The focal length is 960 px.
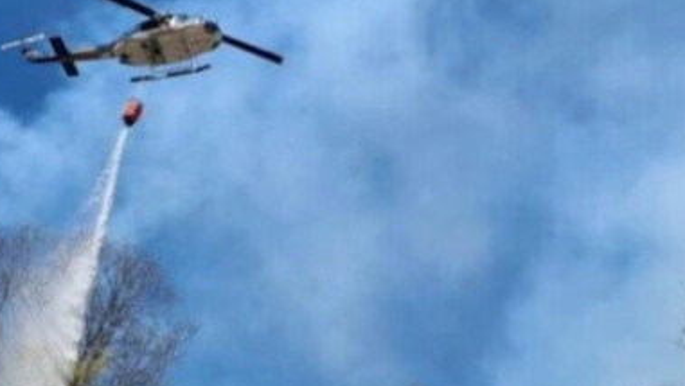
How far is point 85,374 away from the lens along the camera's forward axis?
20.7 m

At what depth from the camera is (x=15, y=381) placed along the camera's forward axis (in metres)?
20.6

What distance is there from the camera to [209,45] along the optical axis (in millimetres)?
22141

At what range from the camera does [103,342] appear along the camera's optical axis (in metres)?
21.6

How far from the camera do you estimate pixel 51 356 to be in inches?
819

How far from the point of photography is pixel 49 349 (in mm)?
20906

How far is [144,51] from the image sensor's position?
22.3 m

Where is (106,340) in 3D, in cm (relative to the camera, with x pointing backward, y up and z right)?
(-2166, -339, -544)

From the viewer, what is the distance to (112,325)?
2200 cm

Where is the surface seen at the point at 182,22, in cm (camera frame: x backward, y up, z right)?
(-2173, 385, -363)

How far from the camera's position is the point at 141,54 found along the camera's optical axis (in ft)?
73.4
